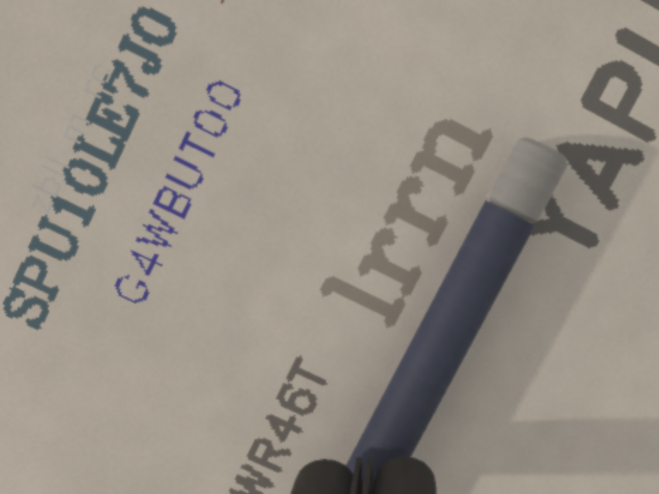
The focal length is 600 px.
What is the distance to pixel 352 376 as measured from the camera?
0.130 meters

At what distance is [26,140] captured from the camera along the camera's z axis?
5.04 inches

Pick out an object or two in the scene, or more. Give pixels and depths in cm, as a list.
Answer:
- marker (462, 304): 11.4 cm

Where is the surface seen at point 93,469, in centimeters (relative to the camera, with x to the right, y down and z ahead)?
(-4.9, 4.8, 13.9)

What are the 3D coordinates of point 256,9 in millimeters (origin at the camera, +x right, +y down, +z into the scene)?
(-14, -47, 119)

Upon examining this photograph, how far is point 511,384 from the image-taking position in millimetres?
127

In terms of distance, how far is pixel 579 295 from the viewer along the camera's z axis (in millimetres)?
122

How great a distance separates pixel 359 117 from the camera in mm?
121

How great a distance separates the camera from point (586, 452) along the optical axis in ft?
0.418

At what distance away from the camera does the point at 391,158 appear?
12.1 cm

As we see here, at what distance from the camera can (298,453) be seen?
13.4 centimetres
